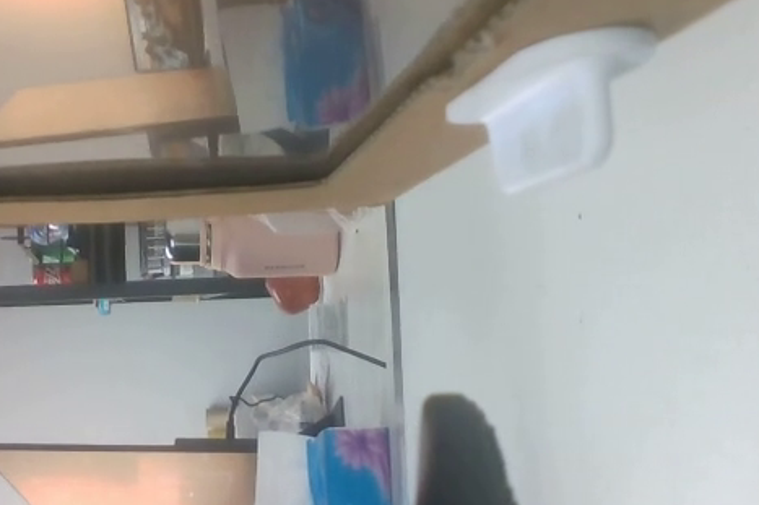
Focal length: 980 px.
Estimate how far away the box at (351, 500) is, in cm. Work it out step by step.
Real span ≈ 7.5 cm
Endpoints: (313, 502), (391, 498)
Apparent span = sqrt((391 - 313)^2 + (502 - 498)^2) = 78 px
Distance from the camera = focal length * real span / apparent span = 980 * 7.5 / 78 = 94.2 cm
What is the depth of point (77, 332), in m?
3.084
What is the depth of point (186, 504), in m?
1.275
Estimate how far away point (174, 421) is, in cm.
313.1
